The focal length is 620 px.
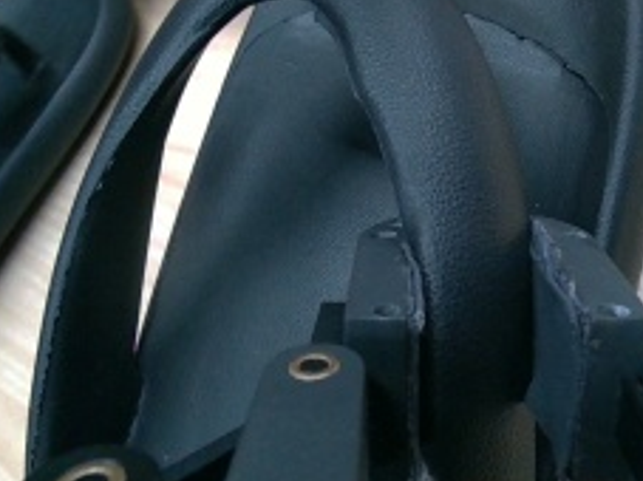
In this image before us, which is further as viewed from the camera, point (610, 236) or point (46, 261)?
point (46, 261)

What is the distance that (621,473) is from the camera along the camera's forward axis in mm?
72

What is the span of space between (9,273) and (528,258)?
25.6 centimetres

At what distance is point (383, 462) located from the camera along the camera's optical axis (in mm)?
78

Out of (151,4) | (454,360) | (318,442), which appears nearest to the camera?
(318,442)

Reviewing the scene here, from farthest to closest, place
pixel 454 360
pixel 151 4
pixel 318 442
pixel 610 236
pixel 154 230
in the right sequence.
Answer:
pixel 151 4, pixel 154 230, pixel 610 236, pixel 454 360, pixel 318 442

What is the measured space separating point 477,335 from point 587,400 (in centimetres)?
1.8

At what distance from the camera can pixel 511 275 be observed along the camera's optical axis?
0.086 metres

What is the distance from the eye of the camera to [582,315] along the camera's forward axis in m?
0.070

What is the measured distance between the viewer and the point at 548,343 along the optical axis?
0.265ft

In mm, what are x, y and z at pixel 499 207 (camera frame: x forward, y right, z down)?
(87, 26, -5)

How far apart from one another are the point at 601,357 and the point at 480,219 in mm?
26

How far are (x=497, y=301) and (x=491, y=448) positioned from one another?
0.069 feet

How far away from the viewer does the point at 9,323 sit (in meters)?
0.276

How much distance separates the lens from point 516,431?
87mm

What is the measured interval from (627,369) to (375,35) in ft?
0.201

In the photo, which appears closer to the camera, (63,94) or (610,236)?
(610,236)

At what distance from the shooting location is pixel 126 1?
0.295m

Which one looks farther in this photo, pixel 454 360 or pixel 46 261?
pixel 46 261

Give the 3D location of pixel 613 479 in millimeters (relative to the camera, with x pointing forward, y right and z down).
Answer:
(73, 37, 30)

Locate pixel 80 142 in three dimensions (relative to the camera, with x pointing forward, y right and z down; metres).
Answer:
(0.293, -0.105, -0.043)

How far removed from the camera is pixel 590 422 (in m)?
0.072

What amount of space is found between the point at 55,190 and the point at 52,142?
24mm
